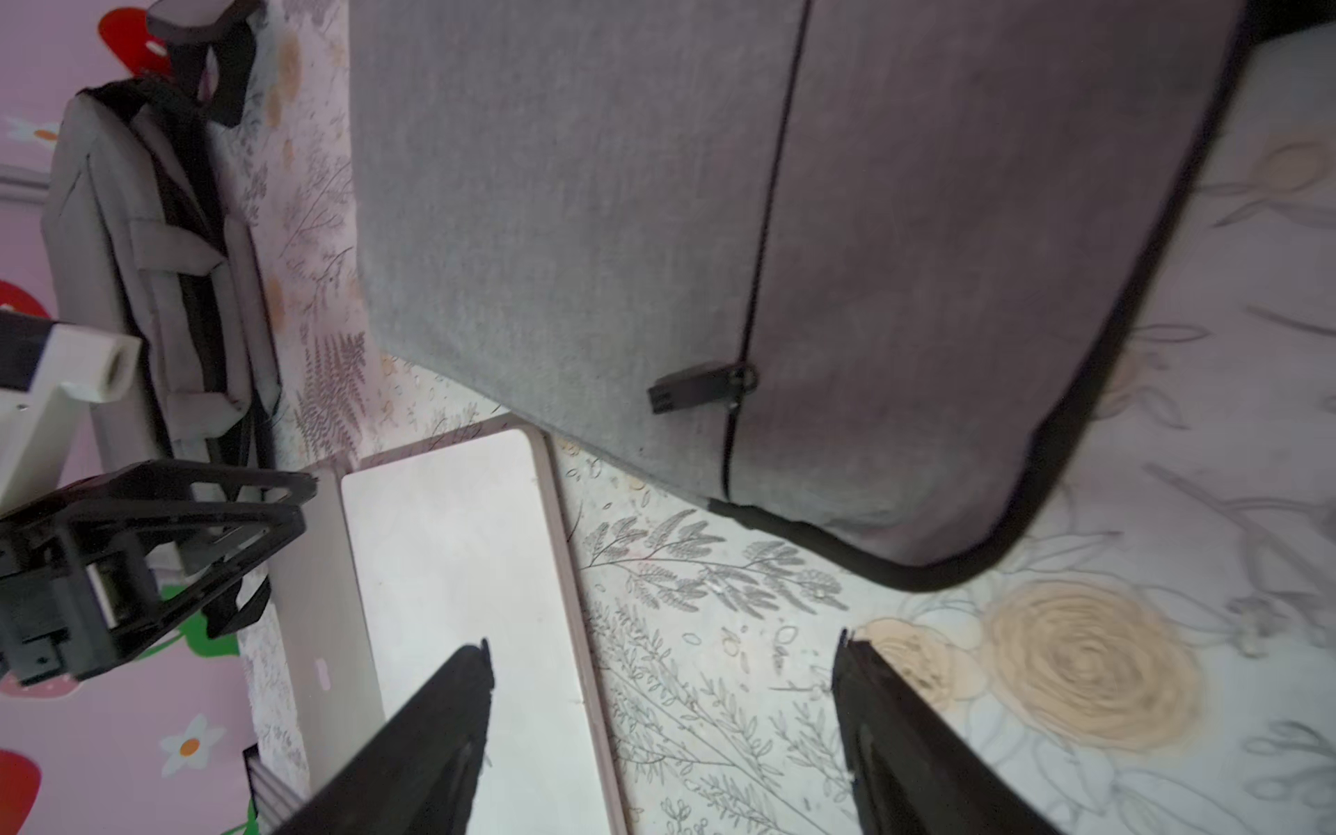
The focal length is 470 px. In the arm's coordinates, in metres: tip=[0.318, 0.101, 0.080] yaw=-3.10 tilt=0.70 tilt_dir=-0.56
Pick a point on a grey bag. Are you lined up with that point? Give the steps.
Grey bag: pixel (818, 218)
Where the gripper would land if lowered straight down: (787, 560)
Gap right in the image ≈ 0.019 m
Gap up in the image ≈ 0.089 m
Image right, in the arm's axes = (cos(yaw), sin(yaw)) = (cos(-3.10), sin(-3.10)) = (-0.999, -0.042)
Image up, in the arm's axes = (-sin(yaw), cos(yaw)) = (0.042, -0.999)
Move = gap right × image right + gap up × image up = 0.019 × (-0.999, -0.042) + 0.089 × (0.042, -0.999) = (-0.015, -0.090) m
New position = tip + move = (0.318, 0.101) + (-0.015, -0.090) = (0.303, 0.011) m
Length of the move = √((-0.015)² + (-0.090)²) = 0.091 m
Lined up (within 0.02 m)? 0.091 ≥ 0.02, so no
